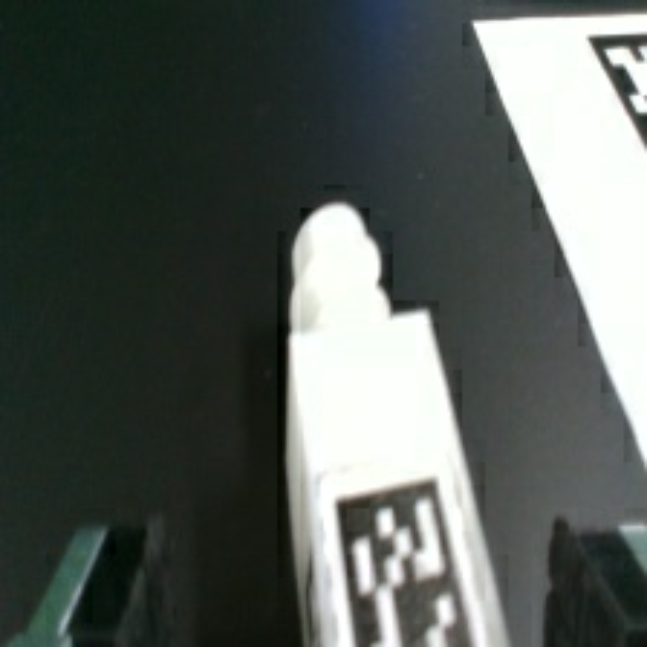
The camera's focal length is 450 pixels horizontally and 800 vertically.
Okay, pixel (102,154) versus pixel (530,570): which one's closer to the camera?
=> pixel (530,570)
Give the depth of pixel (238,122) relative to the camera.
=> 6.5 inches
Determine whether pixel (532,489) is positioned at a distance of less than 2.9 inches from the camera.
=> no
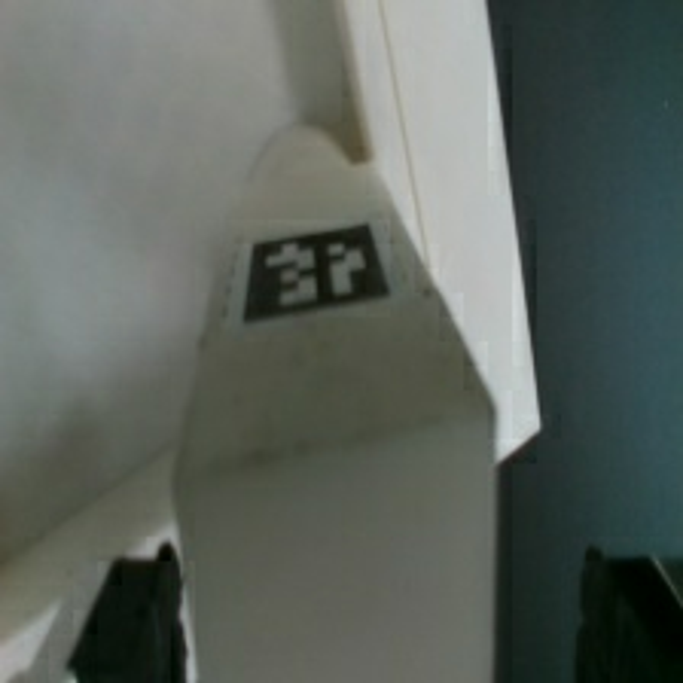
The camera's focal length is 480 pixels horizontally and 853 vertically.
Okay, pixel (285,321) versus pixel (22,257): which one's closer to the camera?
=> pixel (285,321)
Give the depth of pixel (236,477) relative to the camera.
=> 2.0 inches
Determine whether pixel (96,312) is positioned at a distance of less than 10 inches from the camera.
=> yes
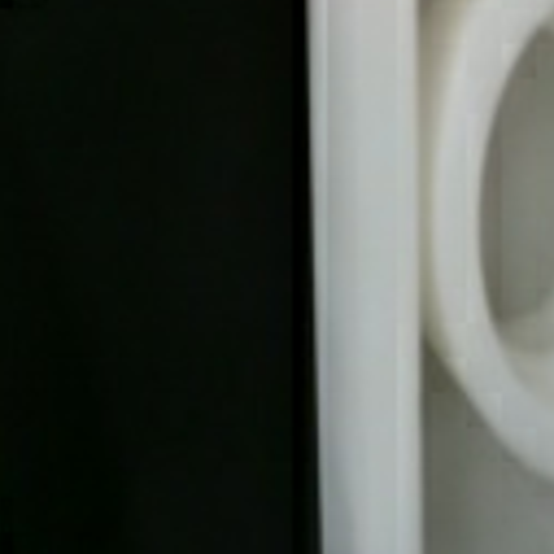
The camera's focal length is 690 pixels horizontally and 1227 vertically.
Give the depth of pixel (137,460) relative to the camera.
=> 4.2 inches
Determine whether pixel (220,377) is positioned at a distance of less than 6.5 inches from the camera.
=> yes
